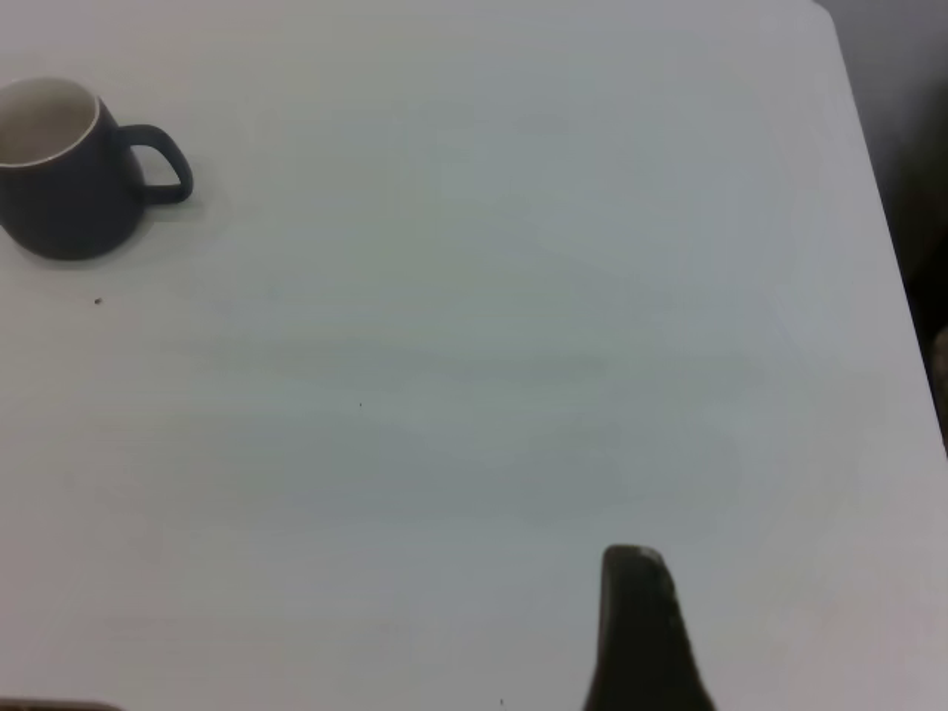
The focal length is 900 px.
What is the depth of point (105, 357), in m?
0.554
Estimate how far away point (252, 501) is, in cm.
50.4
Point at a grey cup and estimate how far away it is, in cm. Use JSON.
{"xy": [65, 178], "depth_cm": 53.1}
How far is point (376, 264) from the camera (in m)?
0.593
